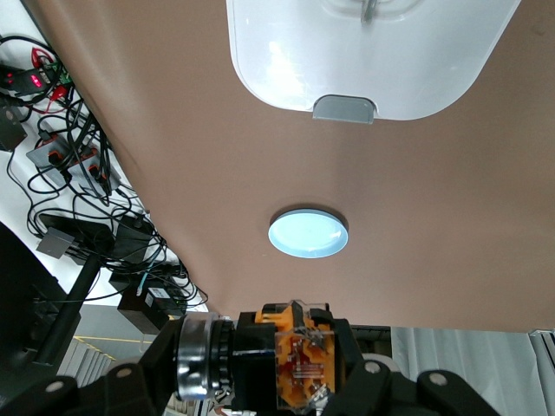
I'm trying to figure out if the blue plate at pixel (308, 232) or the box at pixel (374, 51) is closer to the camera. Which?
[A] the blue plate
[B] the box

[B]

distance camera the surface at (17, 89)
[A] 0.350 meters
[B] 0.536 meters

[B]

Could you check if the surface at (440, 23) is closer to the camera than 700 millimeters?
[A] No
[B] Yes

[B]

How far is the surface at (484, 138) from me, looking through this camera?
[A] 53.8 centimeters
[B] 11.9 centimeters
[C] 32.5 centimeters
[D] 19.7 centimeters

[A]

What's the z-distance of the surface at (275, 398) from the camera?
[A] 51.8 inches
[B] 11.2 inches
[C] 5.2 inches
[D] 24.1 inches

[C]

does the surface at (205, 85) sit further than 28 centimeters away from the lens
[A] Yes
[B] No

[A]

